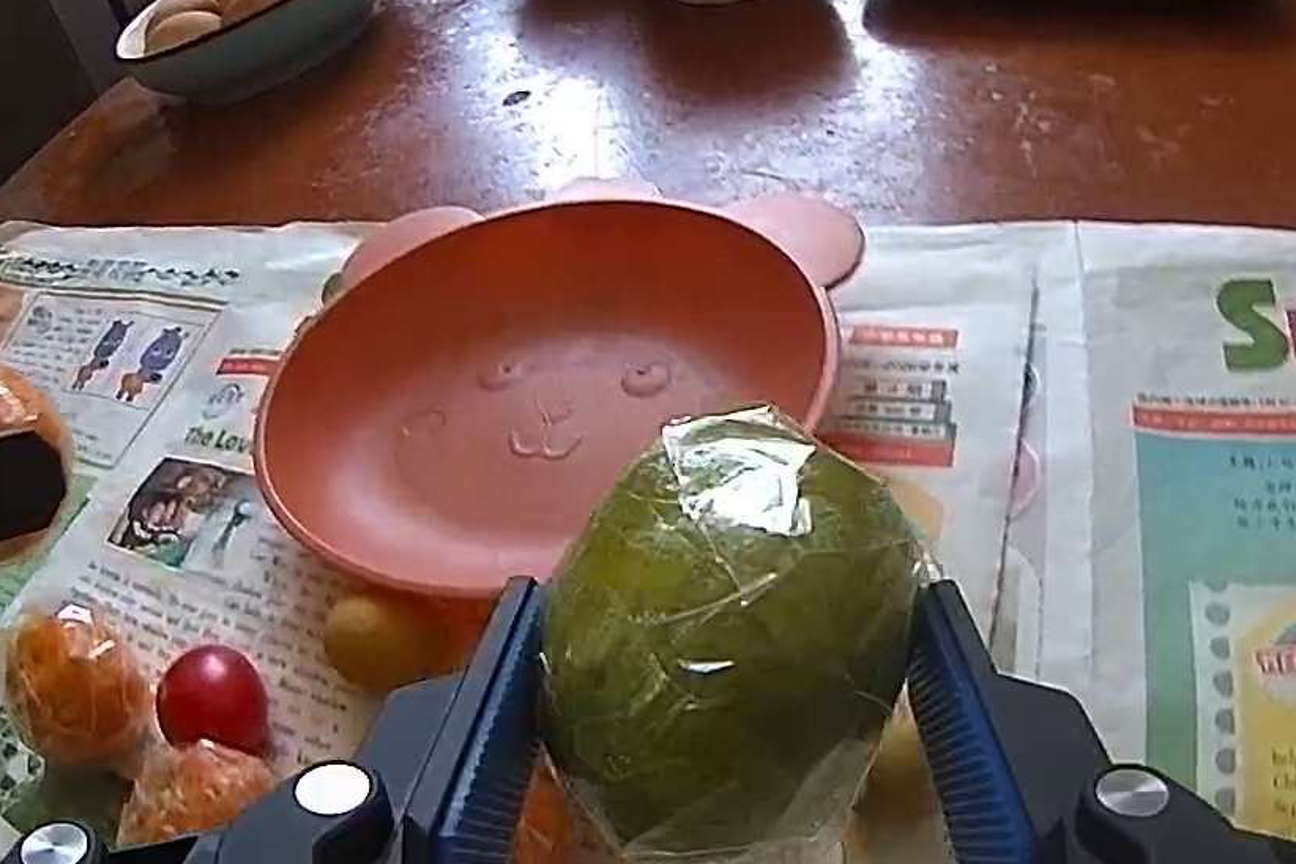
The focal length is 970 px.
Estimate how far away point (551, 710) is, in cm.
10.2
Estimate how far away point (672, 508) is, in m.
0.105
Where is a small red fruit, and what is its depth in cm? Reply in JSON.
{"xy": [215, 697], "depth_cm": 19.1}
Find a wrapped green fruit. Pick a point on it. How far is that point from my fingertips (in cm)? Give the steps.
Where the fingertips would meet: at (738, 635), depth ≈ 12.9 cm
Wrapped green fruit: at (727, 639), depth ≈ 9.4 cm
Ahead = object depth − fingertip depth = 9.4 − 12.9 = -3.5 cm
Right of the fingertips ≈ -0.1 cm
Down from the fingertips ≈ -0.9 cm
Distance = √(ahead² + right² + down²) = √((-3.5)² + (-0.1)² + (-0.9)²) = 3.6 cm
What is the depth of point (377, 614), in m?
0.200
